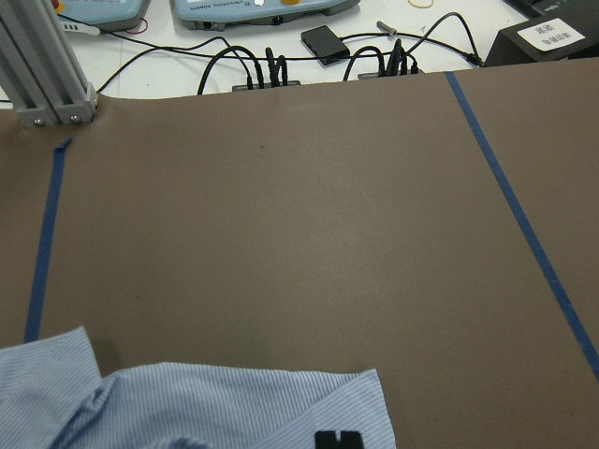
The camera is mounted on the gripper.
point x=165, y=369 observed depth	0.30 m
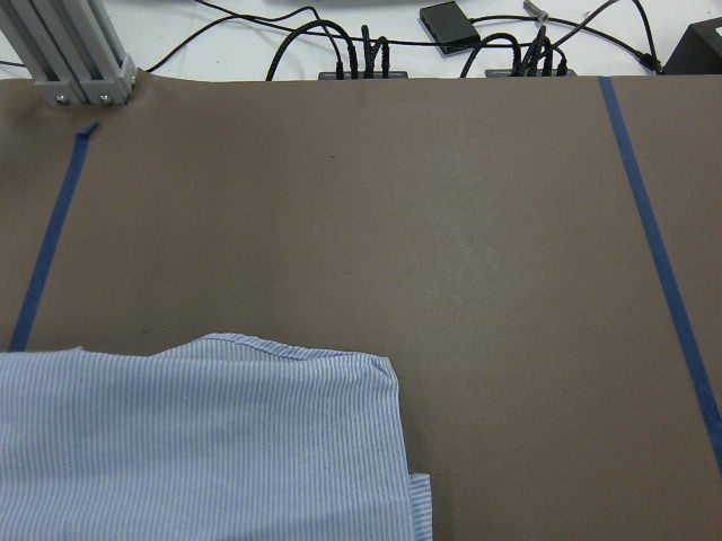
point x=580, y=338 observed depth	0.31 m
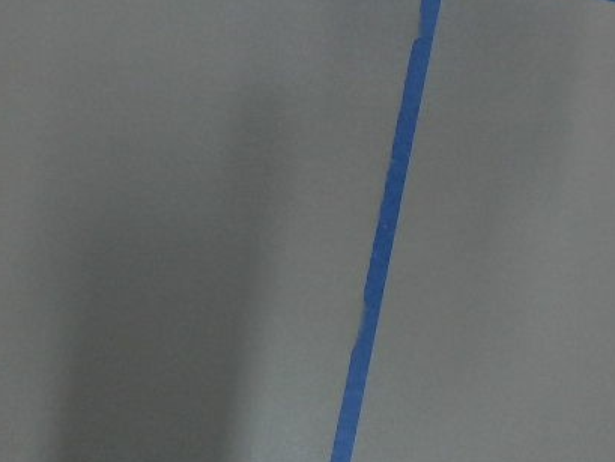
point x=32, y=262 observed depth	0.36 m
